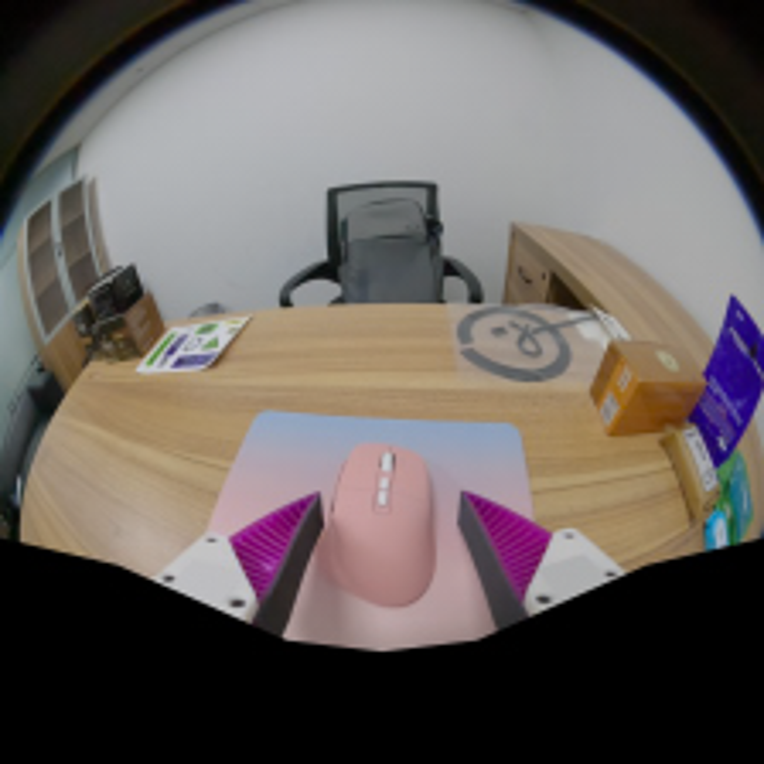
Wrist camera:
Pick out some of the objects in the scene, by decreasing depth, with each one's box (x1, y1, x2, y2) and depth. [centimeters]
1. black office chair: [280, 181, 484, 307], 90.7 cm
2. gray backpack: [338, 198, 443, 304], 90.3 cm
3. wooden cabinet: [505, 225, 583, 310], 82.4 cm
4. brown box: [123, 293, 164, 355], 41.0 cm
5. pink blue mouse pad: [208, 413, 532, 651], 25.2 cm
6. pink computer mouse: [324, 443, 437, 607], 17.5 cm

